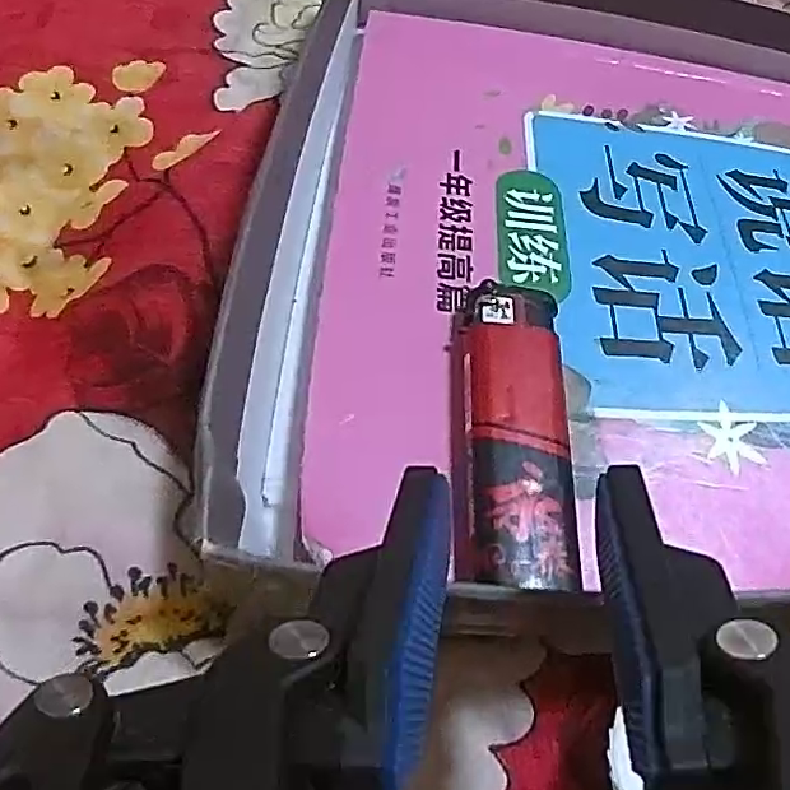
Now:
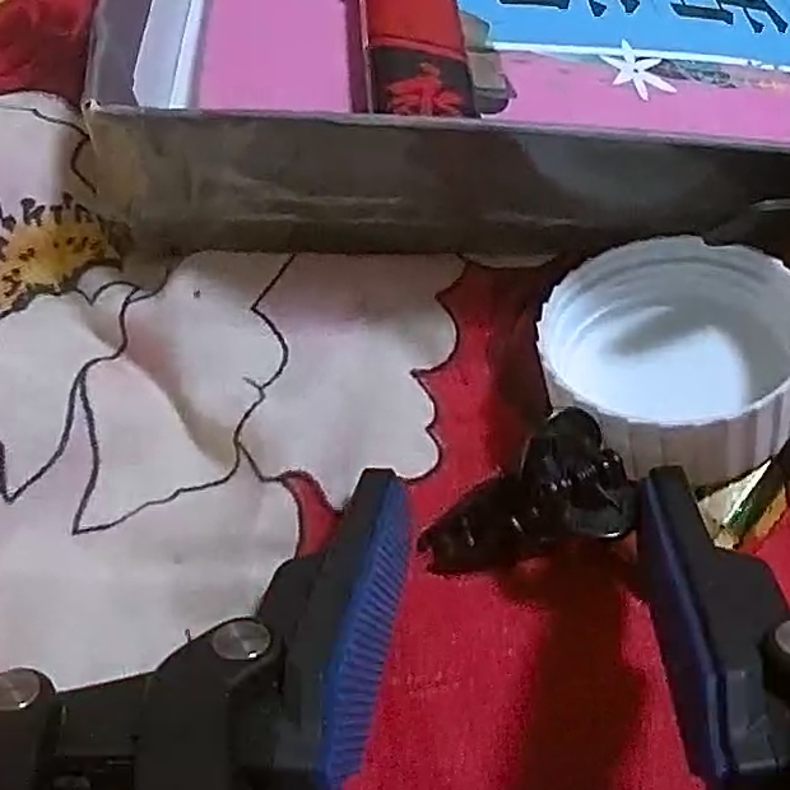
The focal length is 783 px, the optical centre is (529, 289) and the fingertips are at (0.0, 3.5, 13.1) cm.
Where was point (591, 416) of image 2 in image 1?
out of view
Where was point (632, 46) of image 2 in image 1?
[730, 408]
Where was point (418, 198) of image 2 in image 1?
[511, 620]
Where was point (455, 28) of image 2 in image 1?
[558, 402]
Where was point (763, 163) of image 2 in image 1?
out of view
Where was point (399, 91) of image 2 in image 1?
[500, 498]
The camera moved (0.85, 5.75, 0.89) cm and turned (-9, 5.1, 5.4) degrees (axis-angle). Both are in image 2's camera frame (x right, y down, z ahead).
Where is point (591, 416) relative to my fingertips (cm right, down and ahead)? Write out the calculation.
Same point in image 1: out of view, so can't triangulate
Estimated depth ≈ 12.4 cm
Right of the camera = (x - centre x) * depth / focal length = (591 - 529) * 12.4 / 783 = 1.0 cm
Down from the camera = (y - centre y) * depth / focal length = (416 - 289) * 12.4 / 783 = 2.0 cm
Offset = (right, down, depth) - fingertips = (1.0, 2.0, 12.4) - (0.0, 3.5, 13.1) = (1.0, -1.5, -0.7) cm
Is that point where the fingertips would close? maybe
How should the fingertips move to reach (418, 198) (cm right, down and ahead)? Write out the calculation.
Same point in image 1: (511, 620)
Lens distortion: noticeable, but triangulation still works here
Corrected for the turn = (511, 620) rotated by (9, -5.1, -5.4) degrees = (468, 488)
Shift in y = 488 - 198 = 290 px
Pixels from centre = 488 - 289 = 199 px
Depth = (focal length * move down - pixels from centre * move ahead) / shift = (783 * 5.75 - 199 * 0.89) / 290 = (4502.25 - 177.11) / 290 = 4325.14 / 290 = 14.9 cm
Right of the camera = (x - centre x) * depth / focal length = (418 - 529) * 14.9 / 783 = -2.1 cm
Down from the camera = (y - centre y) * depth / focal length = (198 - 289) * 14.9 / 783 = -1.7 cm
Offset = (right, down, depth) - fingertips = (-2.1, -1.7, 14.9) - (0.0, 3.5, 13.1) = (-2.1, -5.2, 1.8) cm
Is that point where the fingertips would close? no
